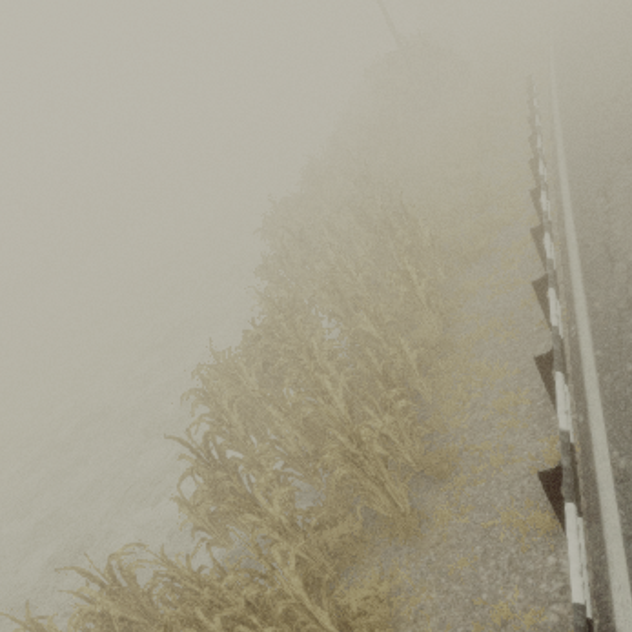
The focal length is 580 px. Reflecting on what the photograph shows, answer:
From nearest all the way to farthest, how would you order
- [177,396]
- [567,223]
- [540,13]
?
[567,223]
[177,396]
[540,13]

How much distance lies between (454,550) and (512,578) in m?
0.85

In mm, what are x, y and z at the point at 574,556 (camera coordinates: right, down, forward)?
(2116, 1963, 4360)

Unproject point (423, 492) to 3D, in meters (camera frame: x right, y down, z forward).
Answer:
(1.45, 2.37, 7.44)

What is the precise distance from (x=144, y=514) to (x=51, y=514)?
151 inches

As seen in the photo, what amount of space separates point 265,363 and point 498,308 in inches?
188

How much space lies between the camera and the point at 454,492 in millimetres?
6902

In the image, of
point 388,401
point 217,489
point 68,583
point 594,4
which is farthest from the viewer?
point 594,4

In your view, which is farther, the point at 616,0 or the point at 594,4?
the point at 594,4

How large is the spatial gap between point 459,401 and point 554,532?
10.3 feet

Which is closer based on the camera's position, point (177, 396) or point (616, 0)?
point (177, 396)

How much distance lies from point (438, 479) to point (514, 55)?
104 ft

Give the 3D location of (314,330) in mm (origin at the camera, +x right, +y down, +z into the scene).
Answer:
(22, 379, 13102)

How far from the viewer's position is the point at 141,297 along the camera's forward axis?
103 ft

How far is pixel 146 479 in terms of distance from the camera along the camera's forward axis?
13011 mm

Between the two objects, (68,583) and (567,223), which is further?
(567,223)

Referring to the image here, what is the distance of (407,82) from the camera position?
96.3 feet

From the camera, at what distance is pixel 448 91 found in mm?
31020

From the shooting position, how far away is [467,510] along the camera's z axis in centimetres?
669

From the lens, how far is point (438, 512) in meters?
6.75

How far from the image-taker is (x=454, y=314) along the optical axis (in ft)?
36.9

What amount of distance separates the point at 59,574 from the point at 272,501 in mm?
6736
